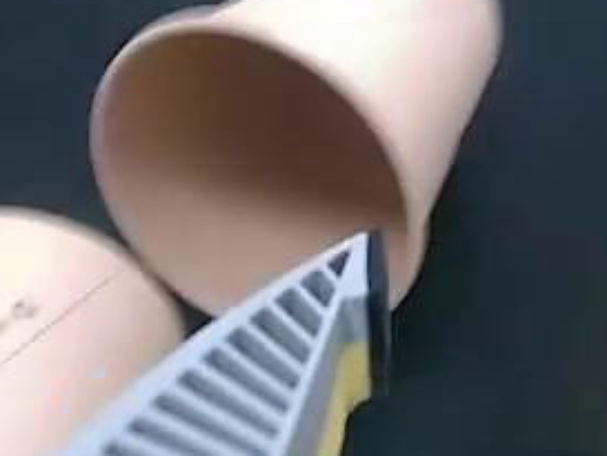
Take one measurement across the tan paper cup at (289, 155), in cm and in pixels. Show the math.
Real size ≈ 9.3 cm
Endpoints: (120, 226), (488, 74)
Size in pixels = √((488 − 120)² + (226 − 74)²) = 398 px
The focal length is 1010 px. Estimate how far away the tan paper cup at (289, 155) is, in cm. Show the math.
Depth = focal length × real size ÷ size in pixels = 1010 × 9.3 ÷ 398 = 23.6 cm
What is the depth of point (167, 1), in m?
0.281
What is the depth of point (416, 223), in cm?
19.1
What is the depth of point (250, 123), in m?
0.245
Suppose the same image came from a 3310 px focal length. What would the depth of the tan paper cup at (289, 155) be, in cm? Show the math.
Depth = focal length × real size ÷ size in pixels = 3310 × 9.3 ÷ 398 = 77.3 cm
